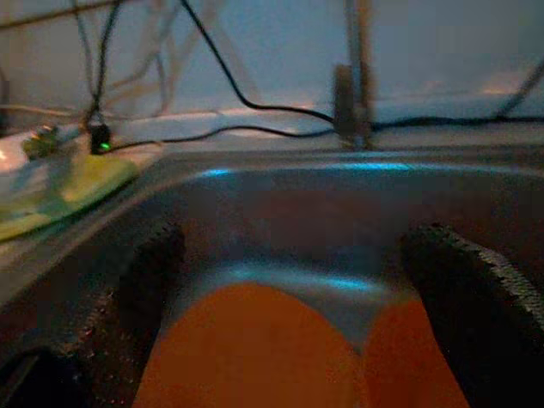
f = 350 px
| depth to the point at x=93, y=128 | 55 cm |
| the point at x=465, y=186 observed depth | 33 cm |
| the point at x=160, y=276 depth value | 8 cm |
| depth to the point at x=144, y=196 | 39 cm |
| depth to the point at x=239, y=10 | 40 cm |
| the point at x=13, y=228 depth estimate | 35 cm |
